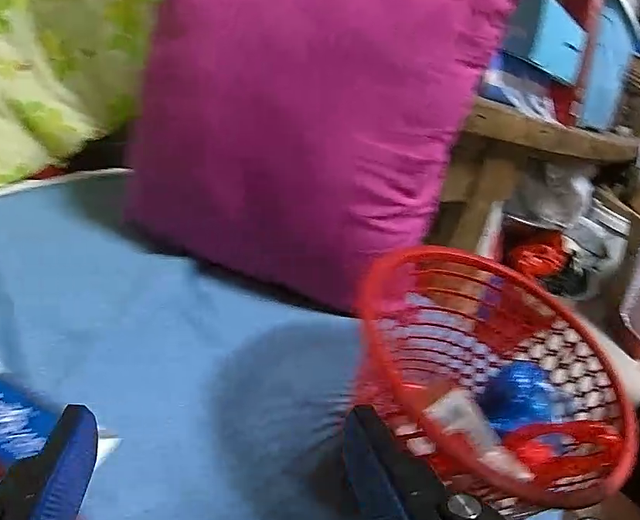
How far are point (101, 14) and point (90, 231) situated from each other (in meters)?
0.412

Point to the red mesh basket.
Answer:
[450, 271]

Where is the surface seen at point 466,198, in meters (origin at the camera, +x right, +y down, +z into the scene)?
(0.221, -0.091, 0.682)

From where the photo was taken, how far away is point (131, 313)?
0.428 m

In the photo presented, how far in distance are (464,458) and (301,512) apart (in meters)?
0.143

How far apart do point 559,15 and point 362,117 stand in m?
0.450

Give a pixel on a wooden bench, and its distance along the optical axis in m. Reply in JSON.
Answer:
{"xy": [550, 140], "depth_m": 0.719}

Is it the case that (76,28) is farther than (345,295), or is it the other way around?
(76,28)

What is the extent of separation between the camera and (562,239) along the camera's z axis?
127.1cm

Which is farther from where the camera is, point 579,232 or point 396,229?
point 579,232

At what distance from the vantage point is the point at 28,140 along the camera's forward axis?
74.3cm

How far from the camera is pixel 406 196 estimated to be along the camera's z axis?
1.427 feet

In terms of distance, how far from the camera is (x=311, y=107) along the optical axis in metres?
0.415

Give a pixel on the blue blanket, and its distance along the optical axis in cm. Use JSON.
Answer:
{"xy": [187, 317], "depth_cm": 44.7}

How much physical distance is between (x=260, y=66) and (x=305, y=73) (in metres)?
0.045

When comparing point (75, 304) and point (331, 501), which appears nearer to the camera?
point (331, 501)

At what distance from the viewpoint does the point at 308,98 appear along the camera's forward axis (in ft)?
1.357

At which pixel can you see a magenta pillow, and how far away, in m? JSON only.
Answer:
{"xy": [311, 109], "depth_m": 0.415}

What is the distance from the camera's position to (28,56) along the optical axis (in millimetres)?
740

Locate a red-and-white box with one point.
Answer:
[473, 433]

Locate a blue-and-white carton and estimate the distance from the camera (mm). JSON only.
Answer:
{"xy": [1, 418], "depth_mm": 245}

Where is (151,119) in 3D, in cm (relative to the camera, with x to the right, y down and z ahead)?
(-18.1, -15.9, 48.7)

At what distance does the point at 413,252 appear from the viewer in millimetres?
377
